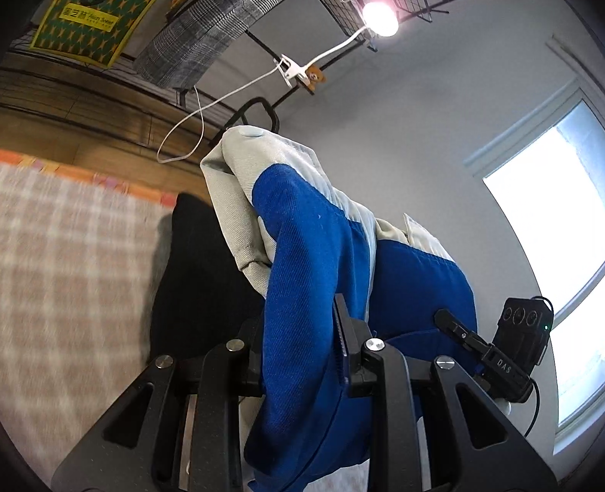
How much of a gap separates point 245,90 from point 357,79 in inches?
25.85

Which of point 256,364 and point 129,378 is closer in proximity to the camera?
point 256,364

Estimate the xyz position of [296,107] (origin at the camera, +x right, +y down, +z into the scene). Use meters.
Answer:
(-0.038, -0.869, 1.290)

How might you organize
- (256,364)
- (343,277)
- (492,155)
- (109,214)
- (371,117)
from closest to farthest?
(256,364) < (343,277) < (109,214) < (492,155) < (371,117)

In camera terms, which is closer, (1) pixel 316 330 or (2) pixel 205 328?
(1) pixel 316 330

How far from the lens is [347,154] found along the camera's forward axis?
110.4 centimetres

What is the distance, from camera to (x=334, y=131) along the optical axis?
115.7 centimetres

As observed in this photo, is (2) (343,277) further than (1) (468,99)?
No

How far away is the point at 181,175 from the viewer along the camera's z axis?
0.802 m

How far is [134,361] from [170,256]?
118 mm

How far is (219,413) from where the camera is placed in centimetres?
4.7

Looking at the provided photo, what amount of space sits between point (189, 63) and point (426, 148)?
978 mm

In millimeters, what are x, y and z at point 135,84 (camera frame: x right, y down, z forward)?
(-513, -490, 450)

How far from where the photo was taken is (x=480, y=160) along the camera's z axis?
775mm

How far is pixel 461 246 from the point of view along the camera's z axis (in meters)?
0.795

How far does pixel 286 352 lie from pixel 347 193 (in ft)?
3.514

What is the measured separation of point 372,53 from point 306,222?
1568 mm

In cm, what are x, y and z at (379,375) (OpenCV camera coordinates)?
(2.5, 4.2, 6.5)

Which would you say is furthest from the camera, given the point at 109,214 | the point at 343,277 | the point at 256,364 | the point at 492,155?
the point at 492,155

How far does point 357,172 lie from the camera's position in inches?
42.06

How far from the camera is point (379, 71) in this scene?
3.411ft

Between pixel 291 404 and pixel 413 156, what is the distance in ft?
3.602

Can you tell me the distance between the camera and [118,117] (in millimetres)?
596
